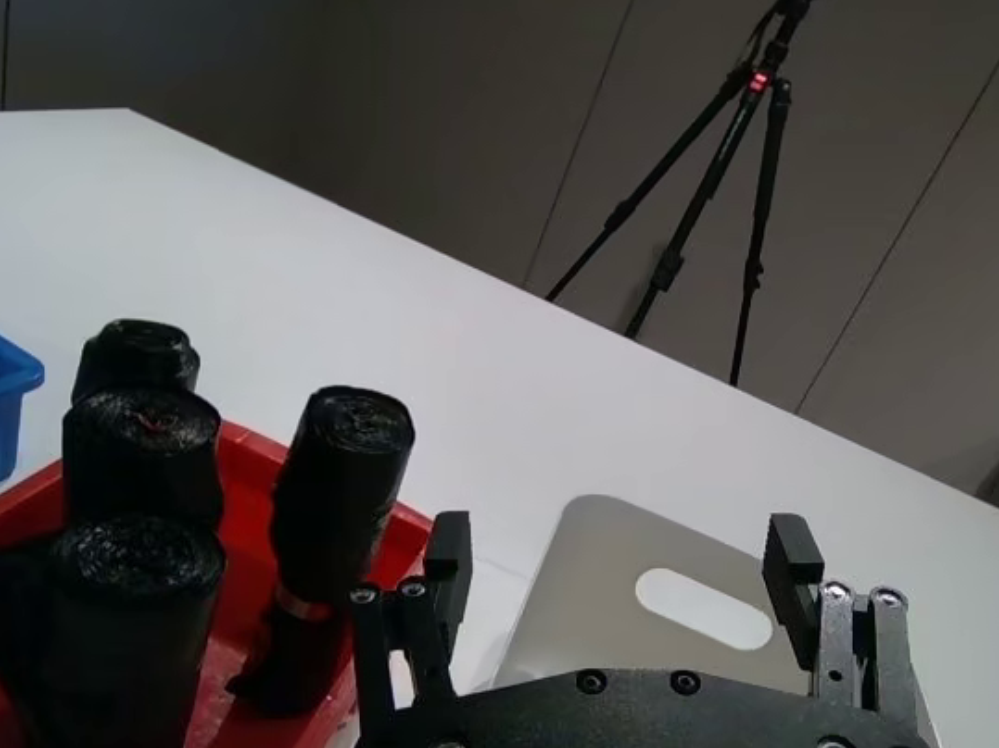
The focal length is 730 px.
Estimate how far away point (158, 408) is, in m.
0.262
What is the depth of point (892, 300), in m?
2.679
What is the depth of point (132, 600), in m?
0.193
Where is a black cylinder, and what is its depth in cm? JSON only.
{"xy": [139, 443], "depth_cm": 24.3}
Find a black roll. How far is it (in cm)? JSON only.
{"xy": [102, 697], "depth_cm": 20.3}
